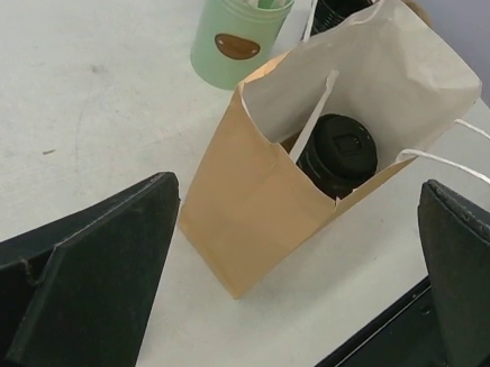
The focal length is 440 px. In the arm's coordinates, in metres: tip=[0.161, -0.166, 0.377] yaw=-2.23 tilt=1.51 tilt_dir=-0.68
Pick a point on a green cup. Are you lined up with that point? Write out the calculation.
Green cup: at (237, 34)
Going straight down, the gripper lands at: (160, 353)
Error right in the picture ≈ 0.007 m
Error up in the picture ≈ 0.341 m
Picture right, in the arm's axes = (cos(yaw), sin(yaw)) = (cos(-2.23), sin(-2.23)) = (-0.612, -0.790)
Picture up, in the arm's axes = (-sin(yaw), cos(yaw)) = (0.790, -0.612)
Move = error right × picture right + error up × picture up = 0.007 × (-0.612, -0.790) + 0.341 × (0.790, -0.612) = (0.265, -0.214) m
New position = tip + move = (0.161, -0.166) + (0.265, -0.214) = (0.426, -0.380) m
Length of the move = √(0.265² + (-0.214)²) = 0.341 m
Lined up (within 0.02 m)? 0.341 ≥ 0.02, so no
